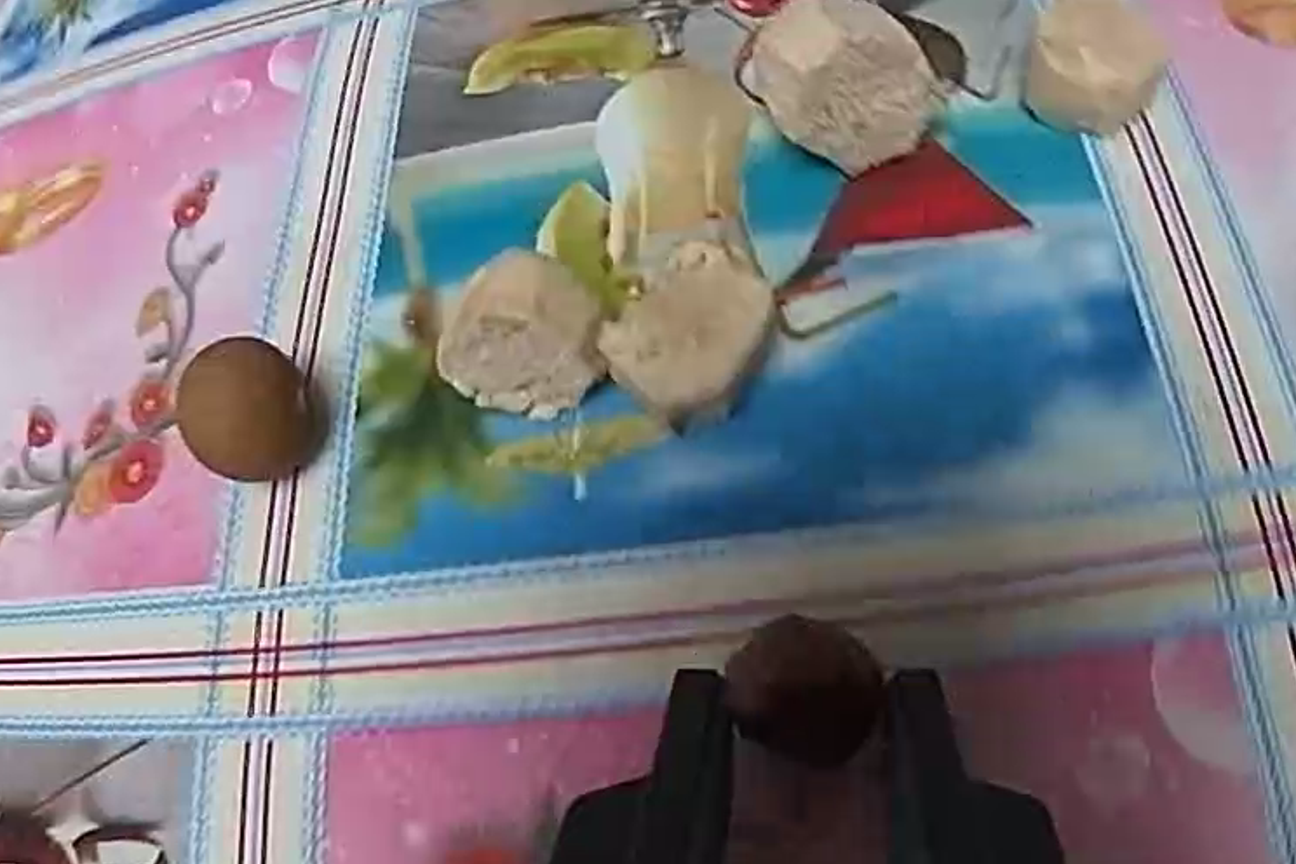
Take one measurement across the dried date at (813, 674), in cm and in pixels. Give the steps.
Physical size ≈ 1.7 cm
Opposite edges: (773, 755), (838, 626)
Apparent size = √((838 - 773)² + (755 - 626)²) = 144 px
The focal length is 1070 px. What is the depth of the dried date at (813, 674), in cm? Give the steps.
Distance = focal length × physical size / apparent size = 1070 × 1.7 / 144 = 12.6 cm
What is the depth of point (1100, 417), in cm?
15.0
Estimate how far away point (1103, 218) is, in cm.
16.7
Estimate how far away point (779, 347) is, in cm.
15.9
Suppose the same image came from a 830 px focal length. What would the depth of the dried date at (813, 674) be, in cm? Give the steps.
Distance = focal length × physical size / apparent size = 830 × 1.7 / 144 = 9.8 cm
